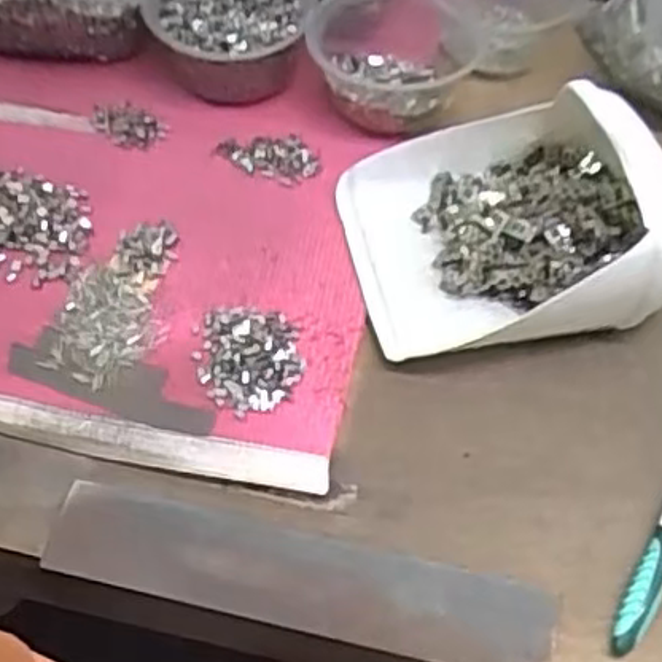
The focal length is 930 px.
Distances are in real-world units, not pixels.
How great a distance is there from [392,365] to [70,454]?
0.592ft

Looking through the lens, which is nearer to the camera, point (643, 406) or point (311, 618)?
point (311, 618)

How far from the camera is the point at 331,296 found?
0.543 meters

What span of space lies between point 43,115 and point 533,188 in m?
0.328

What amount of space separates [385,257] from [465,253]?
0.153 feet

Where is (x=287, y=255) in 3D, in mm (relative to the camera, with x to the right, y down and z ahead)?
(-26, -46, 563)

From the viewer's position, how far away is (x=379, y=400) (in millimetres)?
513

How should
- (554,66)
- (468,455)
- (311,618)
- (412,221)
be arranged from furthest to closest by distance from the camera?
(554,66)
(412,221)
(468,455)
(311,618)

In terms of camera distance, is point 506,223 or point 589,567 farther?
point 506,223

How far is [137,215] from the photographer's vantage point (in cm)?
58.2

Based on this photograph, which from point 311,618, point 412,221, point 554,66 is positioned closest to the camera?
point 311,618

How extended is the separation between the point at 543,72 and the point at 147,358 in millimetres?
381

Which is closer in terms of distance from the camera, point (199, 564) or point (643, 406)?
point (199, 564)

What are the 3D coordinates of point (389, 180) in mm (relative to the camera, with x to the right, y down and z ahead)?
(36, -93, 580)

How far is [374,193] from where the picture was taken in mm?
572

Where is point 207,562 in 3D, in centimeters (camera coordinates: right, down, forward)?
(-6.1, 11.4, 45.4)

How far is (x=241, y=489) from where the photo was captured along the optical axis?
18.82 inches

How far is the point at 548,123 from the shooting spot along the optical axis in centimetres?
58.7

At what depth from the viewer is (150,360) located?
51.4cm

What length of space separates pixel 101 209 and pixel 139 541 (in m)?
0.228

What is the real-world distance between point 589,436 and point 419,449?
94mm

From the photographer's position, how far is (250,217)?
0.579 m

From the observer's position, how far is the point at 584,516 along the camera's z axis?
480mm
